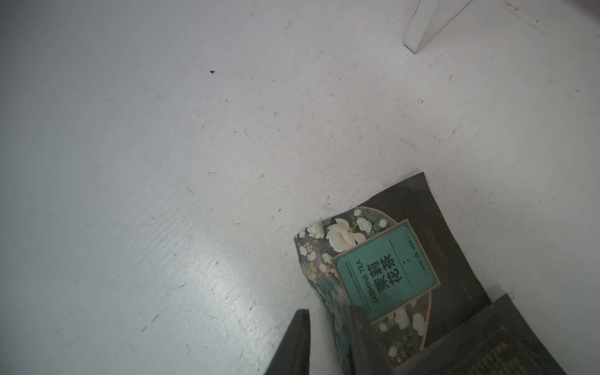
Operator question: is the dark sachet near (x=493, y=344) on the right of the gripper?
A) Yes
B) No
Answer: A
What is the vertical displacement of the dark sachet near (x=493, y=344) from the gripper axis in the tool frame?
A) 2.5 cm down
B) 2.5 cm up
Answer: A
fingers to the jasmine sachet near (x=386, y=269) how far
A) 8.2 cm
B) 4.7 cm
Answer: B
